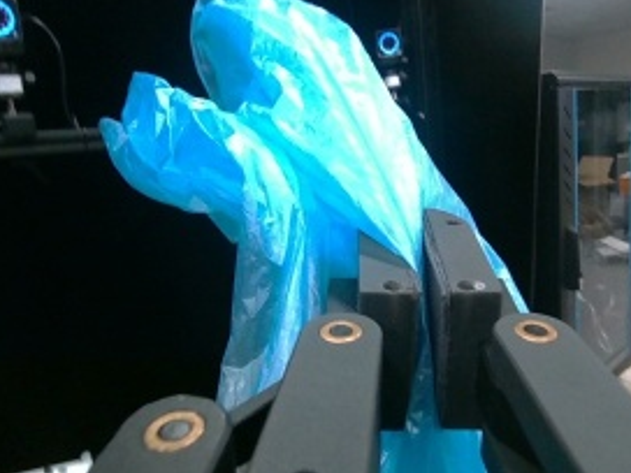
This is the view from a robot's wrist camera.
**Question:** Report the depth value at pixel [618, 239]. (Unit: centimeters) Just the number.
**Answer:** 172

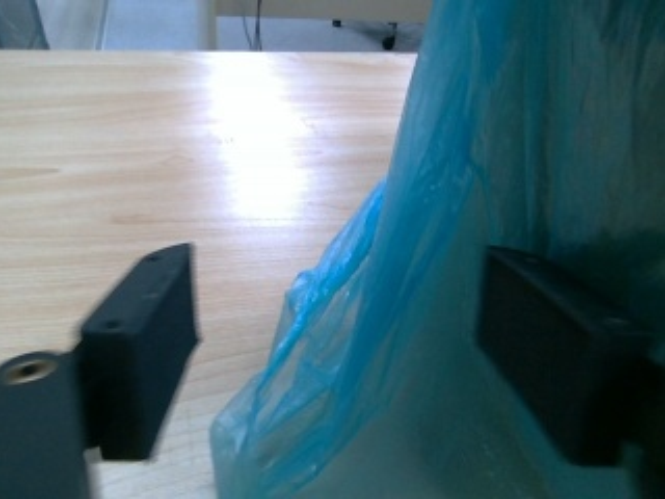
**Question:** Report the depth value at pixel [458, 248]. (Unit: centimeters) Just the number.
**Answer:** 10

